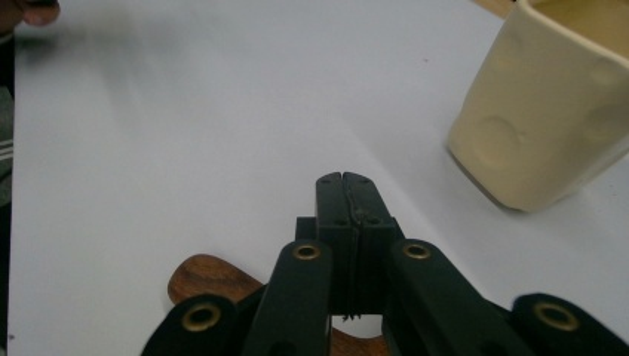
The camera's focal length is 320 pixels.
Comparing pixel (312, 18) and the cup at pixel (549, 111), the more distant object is pixel (312, 18).
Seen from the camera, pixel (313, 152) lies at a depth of 9.6 inches.
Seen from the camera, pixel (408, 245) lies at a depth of 2.9 inches.
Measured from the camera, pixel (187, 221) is 8.0 inches away.
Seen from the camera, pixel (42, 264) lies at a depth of 7.2 inches.
